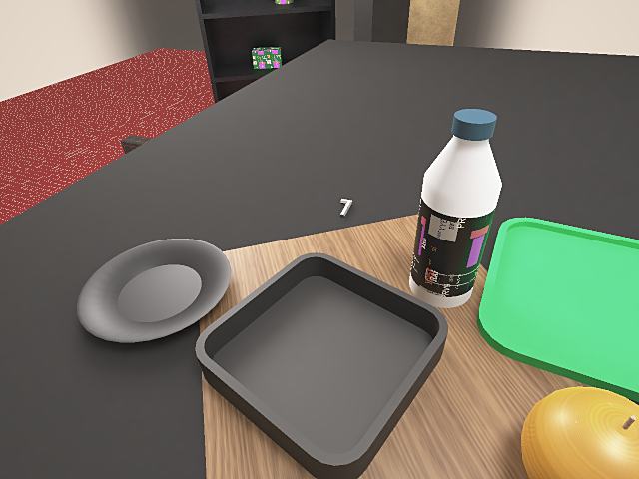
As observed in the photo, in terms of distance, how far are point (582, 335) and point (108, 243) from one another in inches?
19.87

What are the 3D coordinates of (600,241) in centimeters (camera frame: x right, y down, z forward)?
(31.2, 0.3, 44.3)

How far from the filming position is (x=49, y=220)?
52.5 cm

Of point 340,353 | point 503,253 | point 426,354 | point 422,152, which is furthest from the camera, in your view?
point 422,152

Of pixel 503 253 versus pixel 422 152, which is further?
pixel 422 152

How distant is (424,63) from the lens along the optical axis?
106.2 centimetres

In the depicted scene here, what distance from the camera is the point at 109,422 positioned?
301 mm

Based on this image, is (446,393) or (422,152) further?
(422,152)

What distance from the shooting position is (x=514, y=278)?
402 mm

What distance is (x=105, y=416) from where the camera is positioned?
305mm

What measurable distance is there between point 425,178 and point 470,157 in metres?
0.041

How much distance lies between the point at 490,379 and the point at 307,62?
1.014 m

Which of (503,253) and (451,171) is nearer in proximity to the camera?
(451,171)

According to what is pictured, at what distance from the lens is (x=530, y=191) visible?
1.770 feet

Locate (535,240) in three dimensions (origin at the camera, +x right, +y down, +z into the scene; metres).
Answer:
(0.243, 0.002, 0.449)

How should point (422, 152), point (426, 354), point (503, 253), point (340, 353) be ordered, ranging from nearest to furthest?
1. point (426, 354)
2. point (340, 353)
3. point (503, 253)
4. point (422, 152)

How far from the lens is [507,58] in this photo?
107.2 centimetres

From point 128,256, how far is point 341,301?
0.238 m

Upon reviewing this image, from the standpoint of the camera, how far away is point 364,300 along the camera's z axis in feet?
1.265

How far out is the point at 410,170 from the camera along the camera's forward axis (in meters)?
0.598

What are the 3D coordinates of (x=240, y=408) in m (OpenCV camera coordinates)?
(-0.059, 0.127, 0.299)

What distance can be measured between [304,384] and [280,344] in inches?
1.77

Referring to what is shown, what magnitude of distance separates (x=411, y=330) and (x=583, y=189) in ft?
1.189
